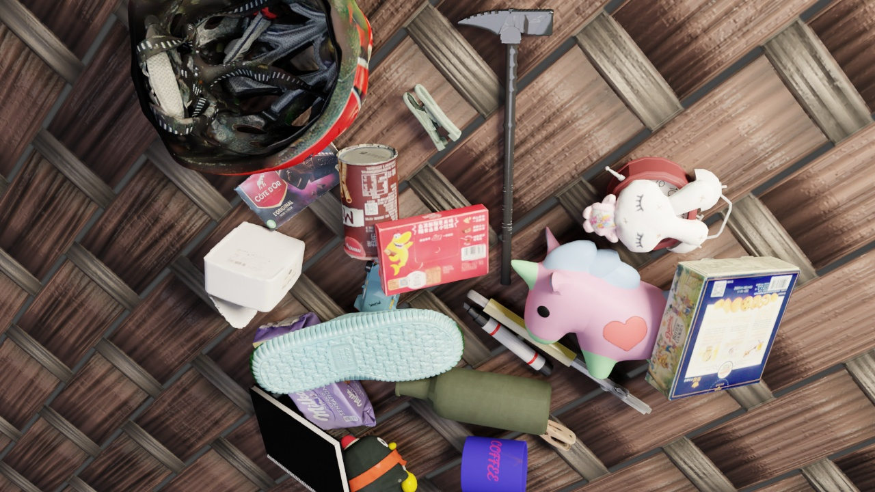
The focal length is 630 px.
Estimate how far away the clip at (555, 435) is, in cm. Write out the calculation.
Opposite edges: (547, 422), (576, 441)
Real size ~ 4.8 cm
Size in pixels = sqrt((576 - 547)**2 + (441 - 422)**2) = 35 px
Depth = focal length * real size / size in pixels = 630 * 4.8 / 35 = 86.4 cm
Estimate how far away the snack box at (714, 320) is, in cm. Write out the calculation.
Opposite edges: (741, 257), (699, 394)
Real size ~ 15.4 cm
Size in pixels = sqrt((741 - 699)**2 + (394 - 257)**2) = 143 px
Depth = focal length * real size / size in pixels = 630 * 15.4 / 143 = 67.8 cm
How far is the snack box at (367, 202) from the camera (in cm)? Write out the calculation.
Opposite edges: (367, 144), (370, 260)
Real size ~ 13.8 cm
Size in pixels = sqrt((370 - 367)**2 + (260 - 144)**2) = 116 px
Depth = focal length * real size / size in pixels = 630 * 13.8 / 116 = 74.9 cm
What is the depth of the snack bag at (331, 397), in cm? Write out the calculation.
Opposite edges: (281, 320), (351, 427)
Real size ~ 18.3 cm
Size in pixels = sqrt((351 - 281)**2 + (427 - 320)**2) = 128 px
Depth = focal length * real size / size in pixels = 630 * 18.3 / 128 = 90.1 cm
